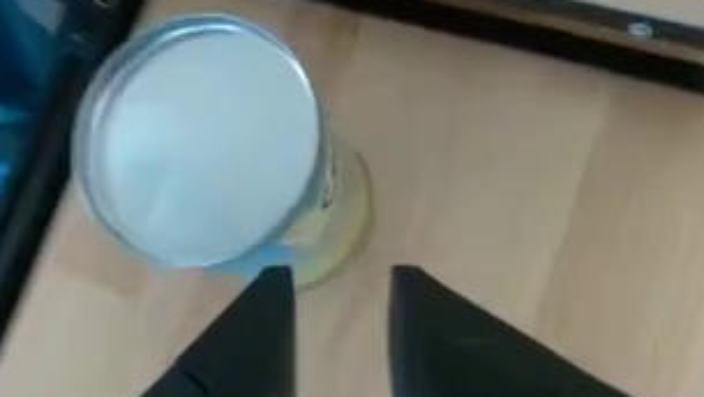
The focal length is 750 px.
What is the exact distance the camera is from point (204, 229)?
0.185 metres

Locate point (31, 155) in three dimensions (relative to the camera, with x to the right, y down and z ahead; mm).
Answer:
(-135, -18, 303)

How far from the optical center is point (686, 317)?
10.01 inches

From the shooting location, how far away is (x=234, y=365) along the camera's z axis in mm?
73

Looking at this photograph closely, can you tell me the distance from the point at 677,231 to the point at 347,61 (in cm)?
13.1

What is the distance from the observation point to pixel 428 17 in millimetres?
282

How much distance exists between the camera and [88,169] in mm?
193

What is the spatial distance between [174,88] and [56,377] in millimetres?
156

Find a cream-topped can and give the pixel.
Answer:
[324, 245]

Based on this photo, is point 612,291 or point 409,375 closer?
point 409,375

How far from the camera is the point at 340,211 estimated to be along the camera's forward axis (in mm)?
238

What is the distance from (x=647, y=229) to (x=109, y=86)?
7.10 inches

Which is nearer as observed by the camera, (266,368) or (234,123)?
(266,368)

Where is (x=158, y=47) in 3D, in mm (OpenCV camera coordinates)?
(-52, -40, 194)

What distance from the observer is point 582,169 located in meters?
0.268

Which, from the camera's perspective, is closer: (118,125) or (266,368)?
(266,368)

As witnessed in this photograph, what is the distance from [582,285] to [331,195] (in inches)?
3.88

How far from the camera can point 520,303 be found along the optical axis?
26.4cm
